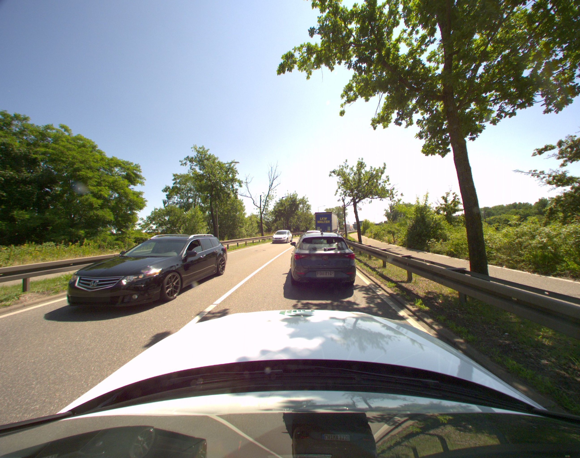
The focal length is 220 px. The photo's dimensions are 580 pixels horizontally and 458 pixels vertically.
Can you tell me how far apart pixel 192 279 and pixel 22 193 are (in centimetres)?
2075

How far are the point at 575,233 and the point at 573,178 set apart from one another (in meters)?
8.94

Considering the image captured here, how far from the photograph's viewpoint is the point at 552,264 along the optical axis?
5.76 m

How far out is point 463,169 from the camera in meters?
4.36

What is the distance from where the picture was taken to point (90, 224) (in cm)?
1853

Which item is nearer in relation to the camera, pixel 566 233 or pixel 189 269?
pixel 189 269

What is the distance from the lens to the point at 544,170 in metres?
11.0

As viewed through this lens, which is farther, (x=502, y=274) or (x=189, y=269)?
(x=502, y=274)

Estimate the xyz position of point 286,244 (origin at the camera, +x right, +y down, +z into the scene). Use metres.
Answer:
(-0.81, 1.70, 22.49)

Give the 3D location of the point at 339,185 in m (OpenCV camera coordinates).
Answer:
(3.04, -2.78, 14.63)

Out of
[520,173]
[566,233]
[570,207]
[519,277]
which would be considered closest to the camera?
[519,277]

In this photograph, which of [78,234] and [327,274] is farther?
[78,234]

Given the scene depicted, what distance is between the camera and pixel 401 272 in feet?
22.2

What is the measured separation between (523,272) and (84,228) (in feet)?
87.2

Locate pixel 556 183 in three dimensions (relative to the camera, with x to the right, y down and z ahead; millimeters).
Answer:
(13554, -2272, 11202)

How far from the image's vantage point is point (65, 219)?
16.9 meters

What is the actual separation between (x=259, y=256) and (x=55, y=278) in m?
8.14

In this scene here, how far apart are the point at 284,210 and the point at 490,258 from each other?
32.5 metres

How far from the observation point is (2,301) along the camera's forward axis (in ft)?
14.7

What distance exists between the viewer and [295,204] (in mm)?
39357

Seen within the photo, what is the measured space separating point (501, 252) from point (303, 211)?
55.7 metres

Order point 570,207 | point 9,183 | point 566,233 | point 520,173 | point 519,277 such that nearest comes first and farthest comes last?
point 519,277 < point 566,233 < point 570,207 < point 520,173 < point 9,183

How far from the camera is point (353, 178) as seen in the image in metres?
15.0
